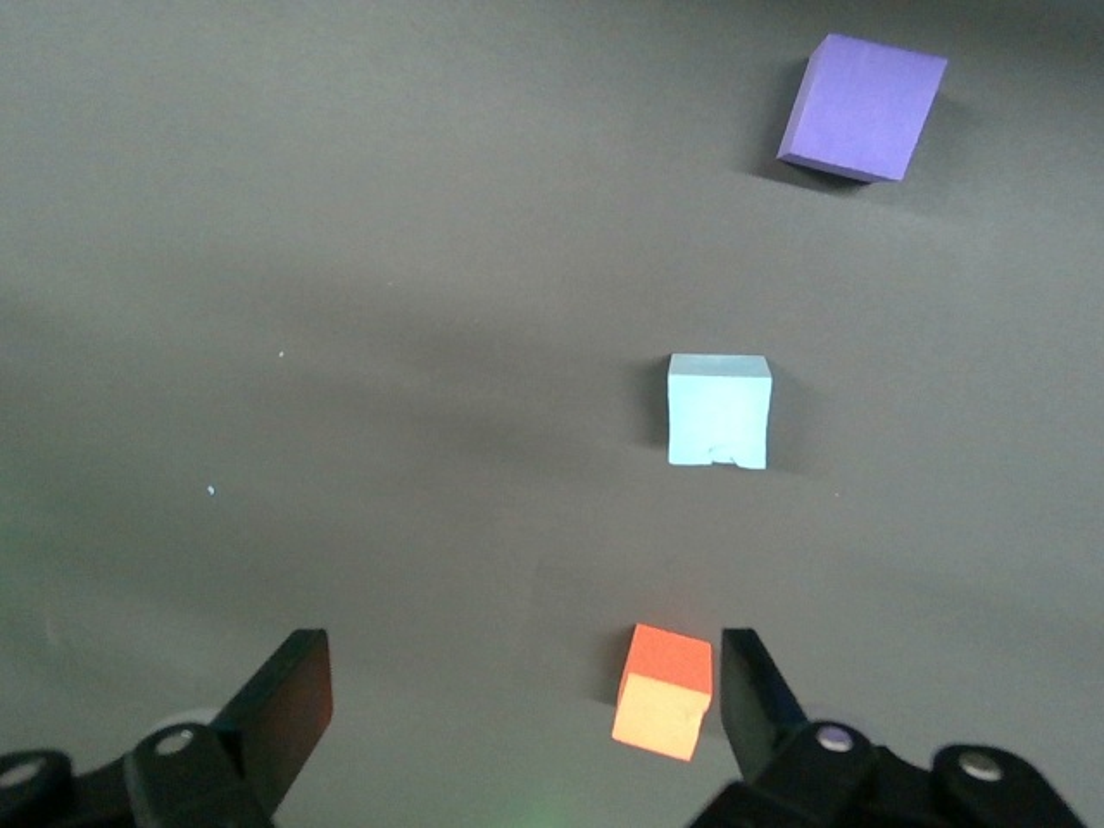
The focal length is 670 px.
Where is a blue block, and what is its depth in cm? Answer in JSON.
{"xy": [720, 411], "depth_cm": 41.5}
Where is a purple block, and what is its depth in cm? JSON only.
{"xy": [859, 107], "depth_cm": 34.6}
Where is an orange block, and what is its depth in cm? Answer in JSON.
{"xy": [664, 694], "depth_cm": 47.2}
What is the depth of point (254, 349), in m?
0.522
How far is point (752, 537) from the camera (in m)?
0.488
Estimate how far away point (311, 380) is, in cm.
52.0
